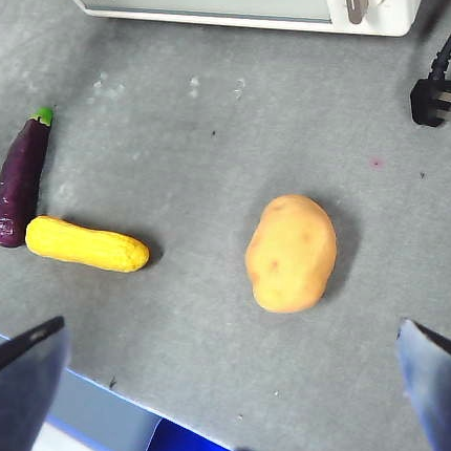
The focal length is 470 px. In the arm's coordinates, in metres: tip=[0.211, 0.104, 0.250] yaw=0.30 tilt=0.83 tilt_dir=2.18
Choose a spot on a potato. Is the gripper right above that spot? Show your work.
Potato: at (290, 253)
Spot straight below the gripper: (339, 400)
Error right in the picture ~ -0.019 m
Error up in the picture ~ 0.094 m
Picture right, in the arm's axes = (cos(yaw), sin(yaw)) = (cos(0.30), sin(0.30)) = (0.955, 0.296)
Picture up, in the arm's axes = (-sin(yaw), cos(yaw)) = (-0.296, 0.955)
Move = error right * picture right + error up * picture up = -0.019 * (0.955, 0.296) + 0.094 * (-0.296, 0.955) = (-0.046, 0.084) m
Target = tip + move = (0.211, 0.104) + (-0.046, 0.084) = (0.165, 0.188) m
Length of the move = sqrt((-0.046)**2 + 0.084**2) = 0.096 m
Lined up (within 0.02 m)? 0.096 >= 0.02, so no
